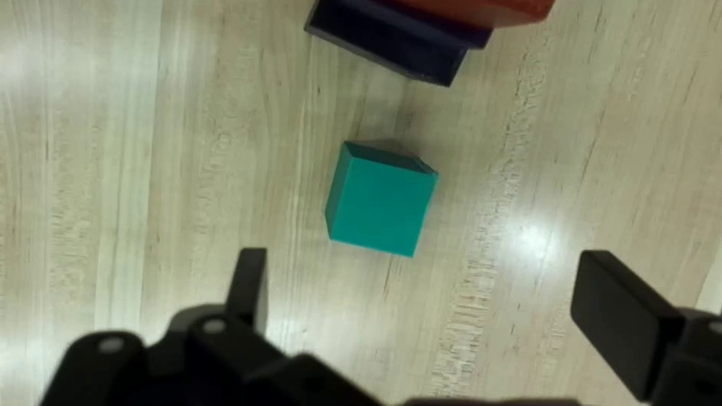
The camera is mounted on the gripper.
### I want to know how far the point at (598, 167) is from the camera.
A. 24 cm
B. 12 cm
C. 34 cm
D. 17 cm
C

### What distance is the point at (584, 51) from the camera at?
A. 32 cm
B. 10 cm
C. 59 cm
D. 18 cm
A

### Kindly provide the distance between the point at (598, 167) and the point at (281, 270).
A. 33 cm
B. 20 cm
B

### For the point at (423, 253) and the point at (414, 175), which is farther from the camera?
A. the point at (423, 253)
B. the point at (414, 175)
A

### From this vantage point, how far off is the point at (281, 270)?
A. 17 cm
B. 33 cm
B

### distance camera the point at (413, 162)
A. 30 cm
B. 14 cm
A

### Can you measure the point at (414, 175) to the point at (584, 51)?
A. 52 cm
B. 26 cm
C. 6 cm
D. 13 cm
D

